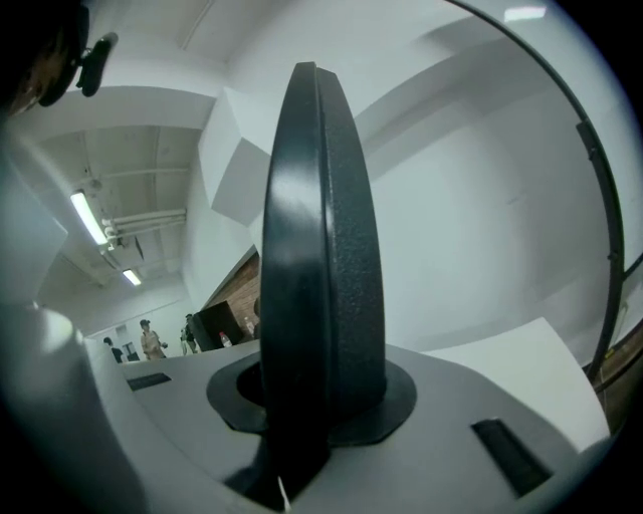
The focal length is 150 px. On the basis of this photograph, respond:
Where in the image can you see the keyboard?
[325, 251]

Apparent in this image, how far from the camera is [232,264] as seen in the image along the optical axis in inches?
40.13

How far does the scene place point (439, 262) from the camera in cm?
41.1

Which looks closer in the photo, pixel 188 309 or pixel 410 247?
pixel 410 247

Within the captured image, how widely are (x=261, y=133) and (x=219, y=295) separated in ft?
6.701

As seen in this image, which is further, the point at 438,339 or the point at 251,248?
the point at 251,248

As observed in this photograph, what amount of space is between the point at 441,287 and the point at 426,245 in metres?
0.155

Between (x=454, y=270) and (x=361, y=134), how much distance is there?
1.725 ft

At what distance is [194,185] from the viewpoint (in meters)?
1.270

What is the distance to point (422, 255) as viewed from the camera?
440 millimetres

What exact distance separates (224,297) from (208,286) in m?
0.249

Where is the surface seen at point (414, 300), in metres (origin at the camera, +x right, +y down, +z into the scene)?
(0.343, 0.163, 0.485)

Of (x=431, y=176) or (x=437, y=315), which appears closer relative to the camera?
(x=431, y=176)

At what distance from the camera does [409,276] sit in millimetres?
481

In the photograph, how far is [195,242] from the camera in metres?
1.567

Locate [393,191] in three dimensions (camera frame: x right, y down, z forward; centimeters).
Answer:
(24.0, -21.3, 44.5)

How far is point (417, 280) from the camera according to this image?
18.38 inches

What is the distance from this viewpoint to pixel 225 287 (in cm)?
157.3
